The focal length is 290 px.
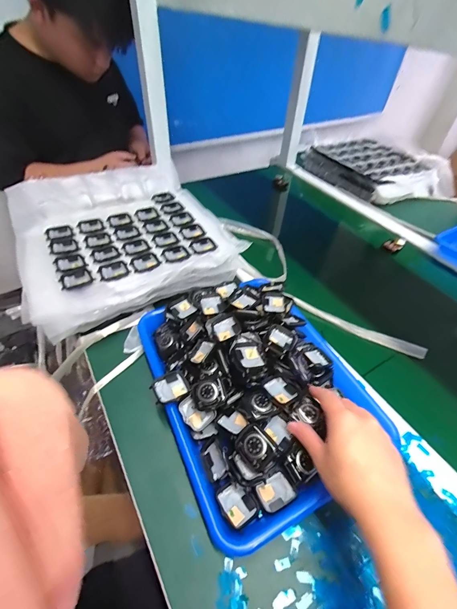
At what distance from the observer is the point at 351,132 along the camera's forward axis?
1746mm

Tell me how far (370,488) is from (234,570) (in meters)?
0.161

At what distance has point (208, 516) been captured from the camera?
0.305m

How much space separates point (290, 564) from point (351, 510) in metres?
0.102

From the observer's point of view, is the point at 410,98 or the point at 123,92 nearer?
the point at 123,92

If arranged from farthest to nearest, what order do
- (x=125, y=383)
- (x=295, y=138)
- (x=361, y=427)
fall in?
1. (x=295, y=138)
2. (x=125, y=383)
3. (x=361, y=427)

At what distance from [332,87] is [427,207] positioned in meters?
0.961

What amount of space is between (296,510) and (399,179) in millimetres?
829

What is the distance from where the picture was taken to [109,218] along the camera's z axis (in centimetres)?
58.0

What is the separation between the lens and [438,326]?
1561mm

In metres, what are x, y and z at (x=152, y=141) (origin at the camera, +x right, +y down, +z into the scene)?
(-0.182, -0.391, 0.704)

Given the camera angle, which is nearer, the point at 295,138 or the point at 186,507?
the point at 186,507

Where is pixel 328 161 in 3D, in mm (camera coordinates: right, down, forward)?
(297, -423, 868)

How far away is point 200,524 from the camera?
0.318 meters

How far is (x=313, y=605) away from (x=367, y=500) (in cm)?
12.4

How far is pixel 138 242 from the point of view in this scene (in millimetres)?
542

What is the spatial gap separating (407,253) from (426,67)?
162.2 centimetres

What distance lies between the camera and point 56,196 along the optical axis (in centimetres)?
59.1

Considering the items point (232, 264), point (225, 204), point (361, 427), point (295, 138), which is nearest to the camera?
point (361, 427)

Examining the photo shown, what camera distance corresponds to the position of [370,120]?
1742 millimetres

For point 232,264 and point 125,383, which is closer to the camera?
point 125,383

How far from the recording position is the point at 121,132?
1044 millimetres

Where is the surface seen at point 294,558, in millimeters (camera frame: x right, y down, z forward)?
(67, 259, 298)
